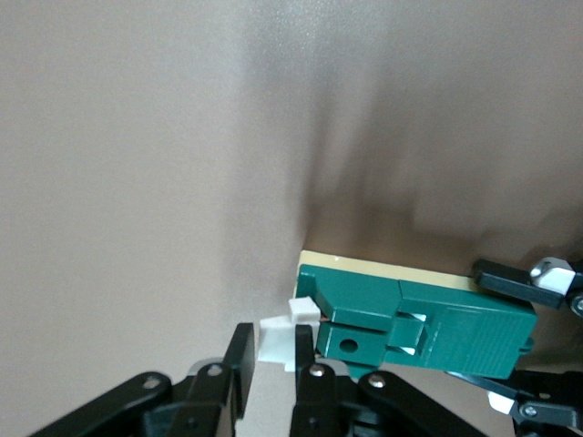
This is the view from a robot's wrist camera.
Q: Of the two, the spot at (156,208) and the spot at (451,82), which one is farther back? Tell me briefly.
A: The spot at (156,208), by depth.
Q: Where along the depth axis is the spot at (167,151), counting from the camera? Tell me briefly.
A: Around 0.19 meters.
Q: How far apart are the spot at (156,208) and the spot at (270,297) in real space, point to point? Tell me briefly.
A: approx 0.08 meters
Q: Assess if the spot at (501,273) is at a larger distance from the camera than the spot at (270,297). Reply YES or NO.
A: NO
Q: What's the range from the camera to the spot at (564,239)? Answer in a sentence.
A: The spot at (564,239) sits about 0.18 meters away.
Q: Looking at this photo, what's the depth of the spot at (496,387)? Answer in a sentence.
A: It's 0.19 meters away.
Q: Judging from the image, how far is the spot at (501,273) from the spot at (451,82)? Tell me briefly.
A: Roughly 0.09 meters in a straight line.
